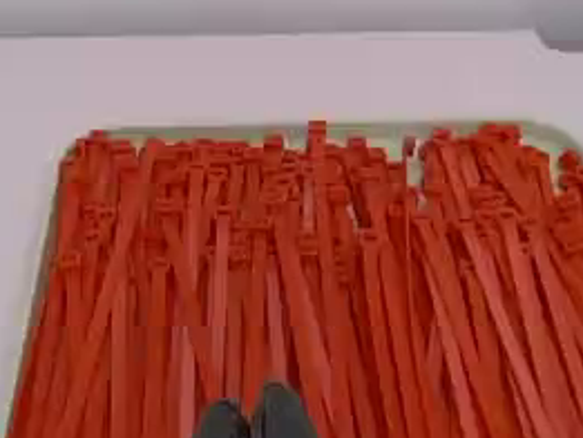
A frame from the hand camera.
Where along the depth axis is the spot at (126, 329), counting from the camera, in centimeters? The spot at (126, 329) sits about 33.9 cm away.
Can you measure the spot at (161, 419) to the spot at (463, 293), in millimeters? Approximately 133 mm.
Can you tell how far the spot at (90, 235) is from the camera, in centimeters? Close to 37.3 cm.
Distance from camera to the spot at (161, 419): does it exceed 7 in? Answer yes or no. Yes
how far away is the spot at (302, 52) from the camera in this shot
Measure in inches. It's roughly 21.2 in from the lens.
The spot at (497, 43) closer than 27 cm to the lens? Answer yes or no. No
